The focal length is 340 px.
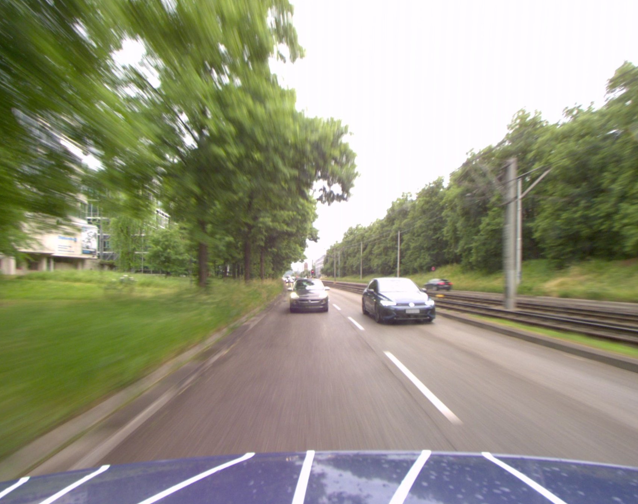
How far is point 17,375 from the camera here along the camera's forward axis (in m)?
3.28

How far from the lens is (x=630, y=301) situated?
842 inches

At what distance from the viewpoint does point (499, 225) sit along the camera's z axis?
3783 cm

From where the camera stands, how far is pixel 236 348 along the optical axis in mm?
8037

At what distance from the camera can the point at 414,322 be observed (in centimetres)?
1176

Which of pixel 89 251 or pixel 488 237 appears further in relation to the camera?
pixel 89 251

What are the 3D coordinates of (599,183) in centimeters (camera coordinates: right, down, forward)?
(2338, -559, 2980)

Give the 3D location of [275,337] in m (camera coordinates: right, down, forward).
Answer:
(-1.25, 2.43, 9.53)

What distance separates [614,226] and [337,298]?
21797mm

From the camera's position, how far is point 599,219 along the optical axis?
95.3ft

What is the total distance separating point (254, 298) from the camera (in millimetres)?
14809

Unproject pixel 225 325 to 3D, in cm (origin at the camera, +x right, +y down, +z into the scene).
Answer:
(-248, 195, 883)

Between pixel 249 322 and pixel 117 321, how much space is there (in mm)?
4629

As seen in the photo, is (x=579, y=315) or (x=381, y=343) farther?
(x=579, y=315)

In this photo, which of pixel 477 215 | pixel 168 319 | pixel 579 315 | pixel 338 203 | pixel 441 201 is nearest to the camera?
pixel 168 319

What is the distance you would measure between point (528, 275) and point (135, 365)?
37304 mm

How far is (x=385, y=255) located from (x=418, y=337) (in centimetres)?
7259

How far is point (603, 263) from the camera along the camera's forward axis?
2760 cm

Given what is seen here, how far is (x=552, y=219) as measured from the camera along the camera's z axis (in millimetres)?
32847

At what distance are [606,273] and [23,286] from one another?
4422cm

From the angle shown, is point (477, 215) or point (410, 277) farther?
point (410, 277)

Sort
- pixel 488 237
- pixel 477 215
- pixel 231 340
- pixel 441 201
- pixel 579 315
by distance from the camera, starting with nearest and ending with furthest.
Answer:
pixel 231 340 → pixel 579 315 → pixel 488 237 → pixel 477 215 → pixel 441 201

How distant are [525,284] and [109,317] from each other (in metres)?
34.3
